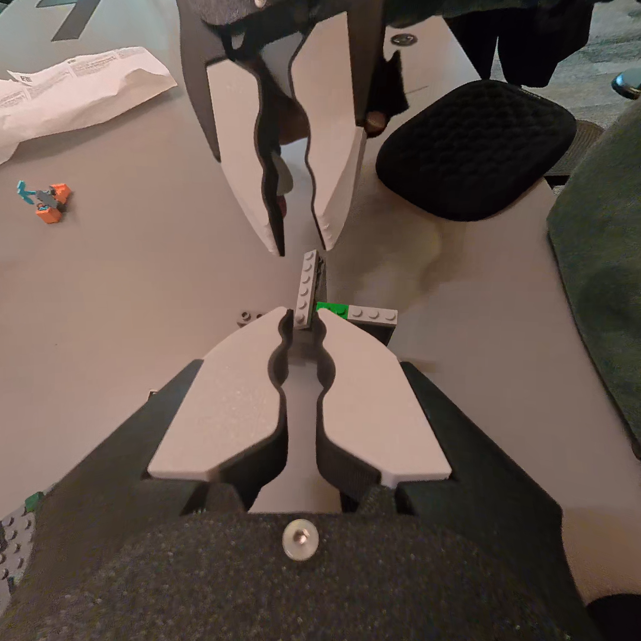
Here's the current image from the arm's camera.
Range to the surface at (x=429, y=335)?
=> 21.5 cm
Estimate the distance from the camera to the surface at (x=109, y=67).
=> 39.9 cm
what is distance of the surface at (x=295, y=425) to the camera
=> 18.8 cm
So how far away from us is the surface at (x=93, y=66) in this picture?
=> 40.5 cm
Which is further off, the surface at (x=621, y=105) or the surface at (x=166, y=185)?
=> the surface at (x=621, y=105)
